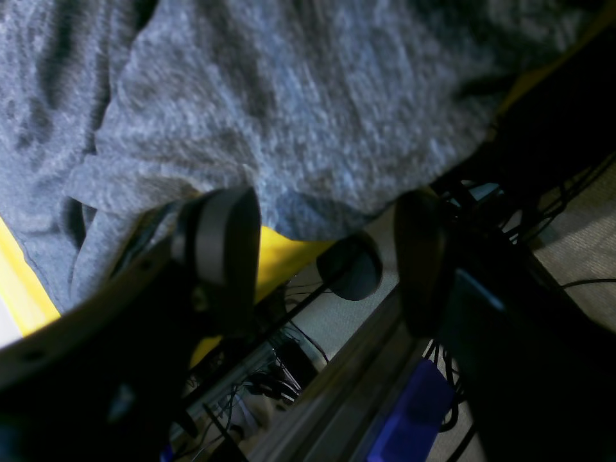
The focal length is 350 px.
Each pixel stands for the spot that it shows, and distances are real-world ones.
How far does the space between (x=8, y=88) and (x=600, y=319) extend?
3.202 feet

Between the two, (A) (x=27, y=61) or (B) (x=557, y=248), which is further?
(B) (x=557, y=248)

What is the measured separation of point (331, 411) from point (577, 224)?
26.11 inches

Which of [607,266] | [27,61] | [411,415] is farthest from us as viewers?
[607,266]

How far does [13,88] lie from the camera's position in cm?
26.6

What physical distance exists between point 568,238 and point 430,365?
52.8 centimetres

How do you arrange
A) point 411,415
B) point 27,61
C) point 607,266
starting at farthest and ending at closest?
point 607,266 > point 411,415 > point 27,61

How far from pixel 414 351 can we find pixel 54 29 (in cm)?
36.9

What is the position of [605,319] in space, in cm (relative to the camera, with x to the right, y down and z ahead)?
(62.8, 18.7, 67.7)

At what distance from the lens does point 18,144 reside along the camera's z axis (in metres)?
0.292

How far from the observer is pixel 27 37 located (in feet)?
0.746

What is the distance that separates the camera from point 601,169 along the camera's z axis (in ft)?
1.986

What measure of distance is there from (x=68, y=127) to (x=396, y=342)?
31.8cm

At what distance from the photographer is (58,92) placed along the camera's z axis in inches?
8.64

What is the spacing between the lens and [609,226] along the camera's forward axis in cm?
62.1

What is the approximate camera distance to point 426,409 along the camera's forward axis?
0.333m

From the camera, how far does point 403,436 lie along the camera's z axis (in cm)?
30.4

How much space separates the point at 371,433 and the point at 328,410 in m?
0.043

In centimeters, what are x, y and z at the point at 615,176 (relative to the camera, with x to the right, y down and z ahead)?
(56.9, -10.2, 59.3)

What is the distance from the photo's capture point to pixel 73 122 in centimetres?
22.6

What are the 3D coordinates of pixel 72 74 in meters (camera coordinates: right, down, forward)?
(-0.127, -0.085, 0.204)

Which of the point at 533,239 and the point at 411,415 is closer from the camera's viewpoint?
the point at 411,415
